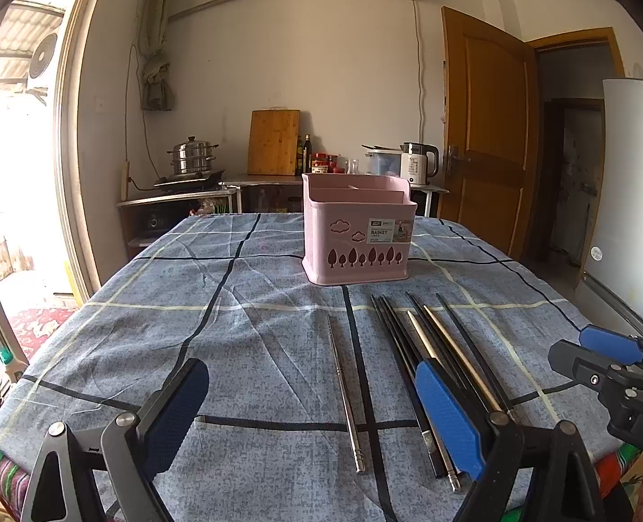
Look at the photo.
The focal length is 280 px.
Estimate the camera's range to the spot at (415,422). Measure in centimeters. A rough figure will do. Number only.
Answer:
17
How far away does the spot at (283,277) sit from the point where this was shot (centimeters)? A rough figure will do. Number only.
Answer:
37
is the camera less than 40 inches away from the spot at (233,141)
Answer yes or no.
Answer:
no
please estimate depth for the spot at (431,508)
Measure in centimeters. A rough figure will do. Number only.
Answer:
10
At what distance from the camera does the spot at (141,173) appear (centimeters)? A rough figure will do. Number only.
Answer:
143
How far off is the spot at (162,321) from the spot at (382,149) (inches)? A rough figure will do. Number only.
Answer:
61
